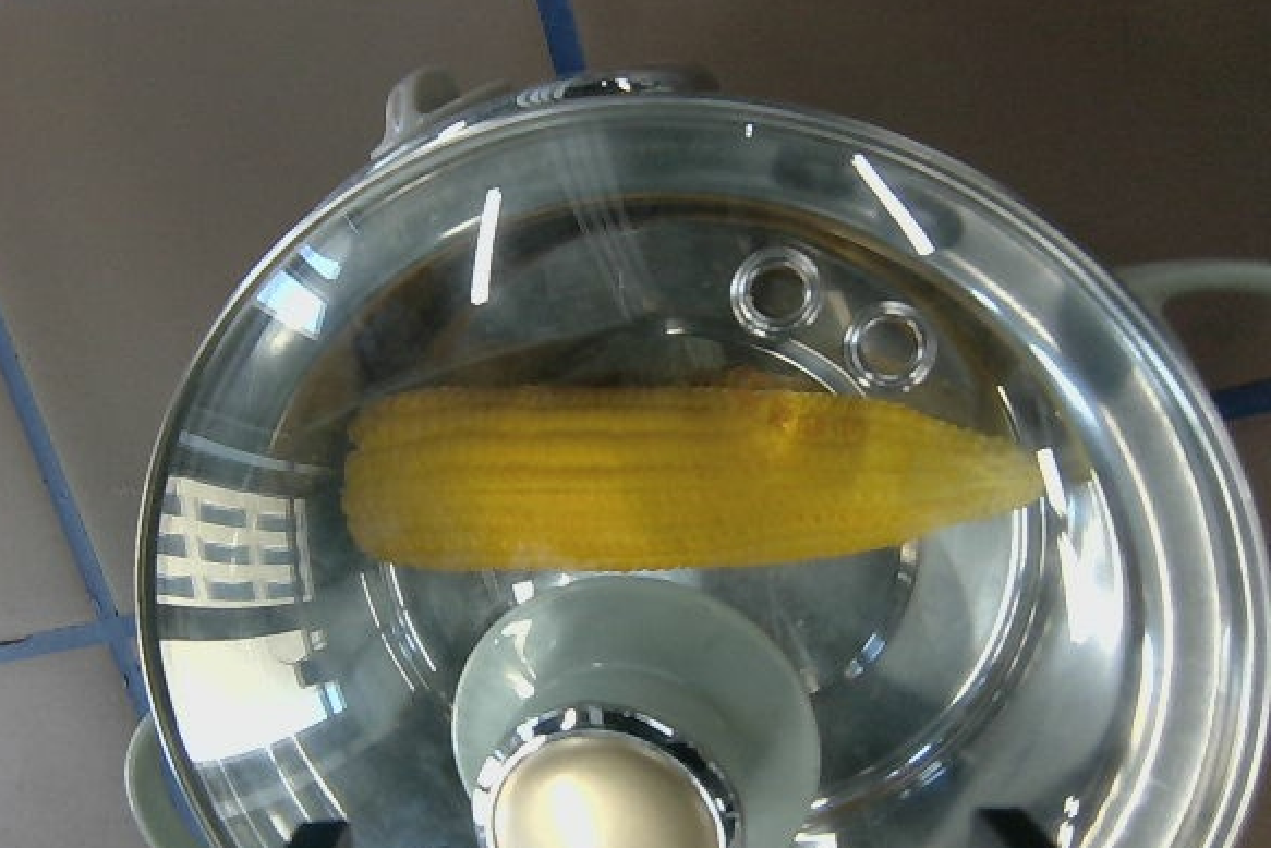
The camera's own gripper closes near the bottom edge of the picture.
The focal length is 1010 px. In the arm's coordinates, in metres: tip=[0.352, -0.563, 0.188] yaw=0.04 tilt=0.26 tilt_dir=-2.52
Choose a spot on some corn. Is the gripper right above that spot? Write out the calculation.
Corn: pixel (533, 478)
Going straight down, the gripper lands at: (654, 834)
Gap right in the picture: about -0.045 m
Gap up in the picture: about 0.033 m
Picture right, in the arm's axes = (cos(yaw), sin(yaw)) = (cos(0.04), sin(0.04)) = (0.999, 0.040)
Picture up, in the arm's axes = (-sin(yaw), cos(yaw)) = (-0.040, 0.999)
Move = gap right * picture right + gap up * picture up = -0.045 * (0.999, 0.040) + 0.033 * (-0.040, 0.999) = (-0.046, 0.031) m
Target = tip + move = (0.352, -0.563) + (-0.046, 0.031) = (0.306, -0.532) m
Length of the move = sqrt((-0.046)^2 + 0.031^2) = 0.055 m
Lined up (within 0.02 m)? 0.055 >= 0.02, so no
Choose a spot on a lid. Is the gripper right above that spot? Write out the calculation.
Lid: pixel (982, 670)
Going straight down, the gripper lands at: (654, 834)
Gap right in the picture: about 0.070 m
Gap up in the picture: about -0.026 m (as if seen from straight overhead; perspective puts the point's pixel above the landing spot)
Picture right, in the arm's axes = (cos(yaw), sin(yaw)) = (cos(0.04), sin(0.04)) = (0.999, 0.040)
Picture up, in the arm's axes = (-sin(yaw), cos(yaw)) = (-0.040, 0.999)
Move = gap right * picture right + gap up * picture up = 0.070 * (0.999, 0.040) + (-0.026) * (-0.040, 0.999) = (0.071, -0.023) m
Target = tip + move = (0.352, -0.563) + (0.071, -0.023) = (0.423, -0.586) m
Length of the move = sqrt(0.071^2 + (-0.023)^2) = 0.075 m
Lined up (within 0.02 m)? 0.075 >= 0.02, so no
